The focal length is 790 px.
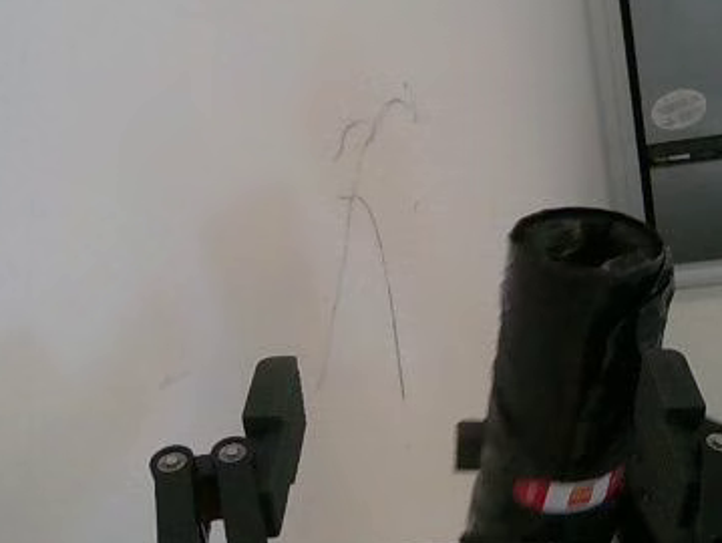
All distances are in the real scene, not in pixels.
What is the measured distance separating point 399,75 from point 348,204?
98mm

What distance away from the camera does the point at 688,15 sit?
3.837 feet

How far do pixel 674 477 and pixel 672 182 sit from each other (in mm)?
1203

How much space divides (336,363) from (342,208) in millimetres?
69

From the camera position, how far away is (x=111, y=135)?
0.227 metres

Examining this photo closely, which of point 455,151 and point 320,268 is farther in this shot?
point 455,151

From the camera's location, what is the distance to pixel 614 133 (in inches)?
47.94

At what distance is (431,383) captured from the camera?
44.1 cm

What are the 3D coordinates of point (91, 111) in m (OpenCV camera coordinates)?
(-0.071, -0.042, 0.220)

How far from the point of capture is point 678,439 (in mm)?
146

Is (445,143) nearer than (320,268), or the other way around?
(320,268)

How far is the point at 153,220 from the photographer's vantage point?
0.241 metres

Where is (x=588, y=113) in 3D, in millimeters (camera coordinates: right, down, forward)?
(301, -209, 1028)

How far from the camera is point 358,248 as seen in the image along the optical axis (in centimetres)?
36.8

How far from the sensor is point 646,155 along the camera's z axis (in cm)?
124.2

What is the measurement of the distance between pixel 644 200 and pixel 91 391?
1.180 m

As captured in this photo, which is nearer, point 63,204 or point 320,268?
point 63,204

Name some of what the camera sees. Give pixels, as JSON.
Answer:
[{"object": "bag", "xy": [580, 342]}]
